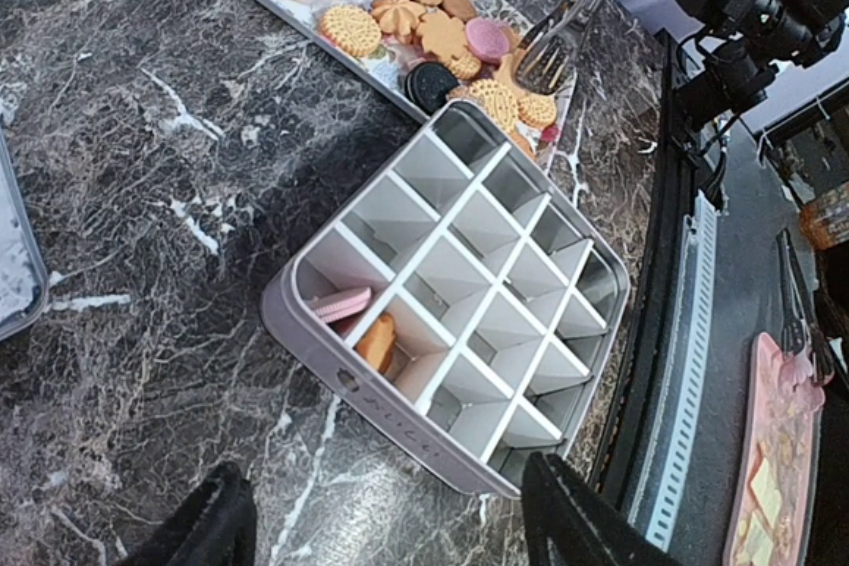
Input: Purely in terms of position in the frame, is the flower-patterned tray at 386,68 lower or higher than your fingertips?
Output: Higher
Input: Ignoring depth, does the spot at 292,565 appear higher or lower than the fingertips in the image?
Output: Lower
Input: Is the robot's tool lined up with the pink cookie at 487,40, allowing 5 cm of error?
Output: No
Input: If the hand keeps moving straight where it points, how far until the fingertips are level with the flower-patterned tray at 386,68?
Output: 31.8 cm
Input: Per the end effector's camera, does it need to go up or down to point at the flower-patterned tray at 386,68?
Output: Up
